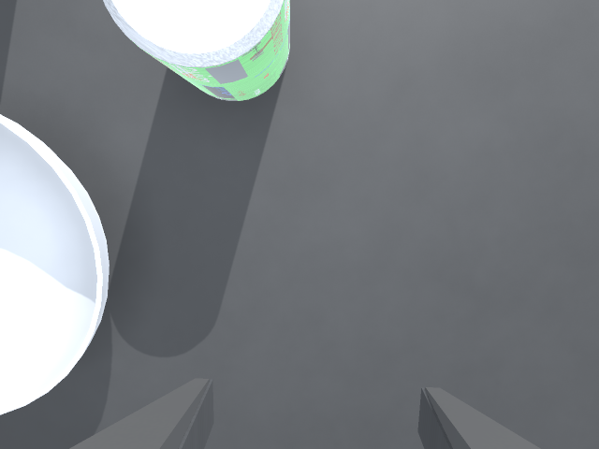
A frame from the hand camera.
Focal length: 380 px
Query: What is the direct line distance between point x=169, y=279 and the can located at x=211, y=40? Answer in a sentence.
Result: That's roughly 0.183 meters.
Query: depth check: point x=564, y=67 vs the can located at x=211, y=40, which is farther
Answer in a sentence.
Result: Point x=564, y=67 is the farther one.
Query: Is the gap between the camera and point x=29, y=325 smaller than 0.1 meters? True or false?
Result: False
Query: What's the distance between point x=28, y=45 and point x=247, y=1? Answer in a sentence.
Result: I'd say 0.190 meters.
Query: Measure how far point x=368, y=248 and point x=590, y=35 are from each other. Tell me briefly.
Result: Looks like 0.204 meters.
Query: the depth at point x=368, y=248? Answer in a sentence.
Result: It's about 0.275 meters away.
